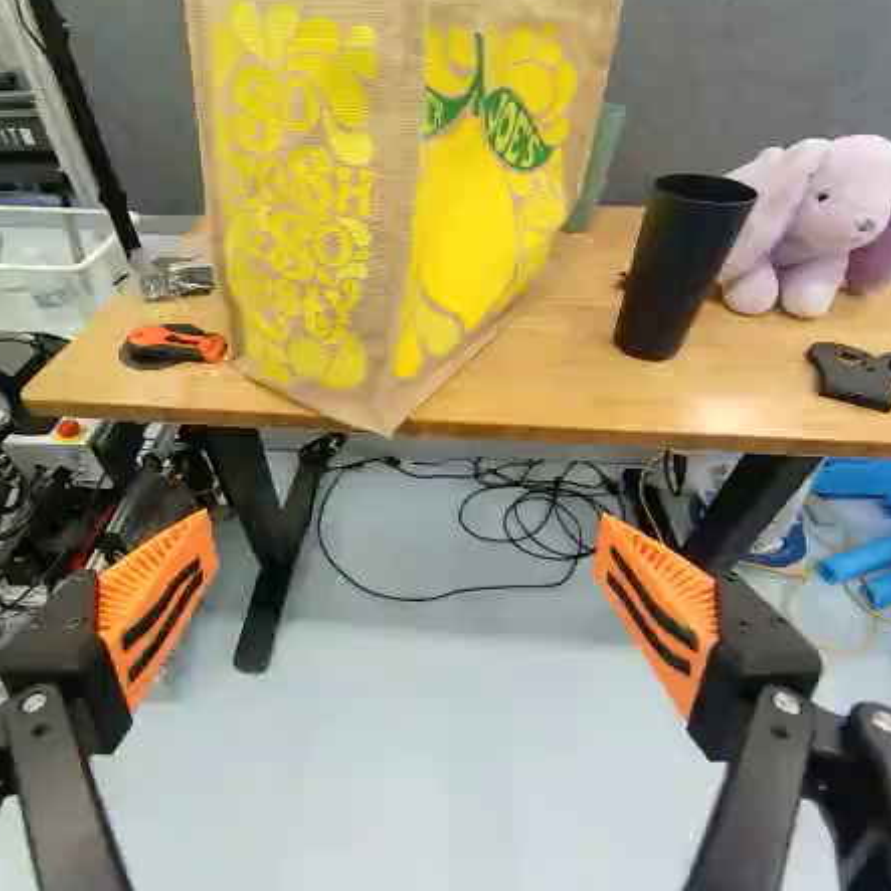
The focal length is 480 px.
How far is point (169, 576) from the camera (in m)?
0.147
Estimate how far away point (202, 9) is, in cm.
31.9
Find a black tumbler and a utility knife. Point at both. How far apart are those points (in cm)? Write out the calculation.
Black tumbler: pixel (680, 268), depth ~ 44.6 cm
Utility knife: pixel (173, 346), depth ~ 47.1 cm
Difference in the image plane ~ 48.8 cm
Depth difference = 47.1 - 44.6 = 2.5 cm
Distance = sqrt(difference in the image plane**2 + depth difference**2) = sqrt(48.8**2 + 2.5**2) = 48.9 cm
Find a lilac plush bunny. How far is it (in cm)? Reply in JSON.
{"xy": [837, 208], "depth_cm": 50.1}
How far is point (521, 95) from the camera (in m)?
0.502
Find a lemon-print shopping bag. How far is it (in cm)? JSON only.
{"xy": [306, 190], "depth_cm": 33.3}
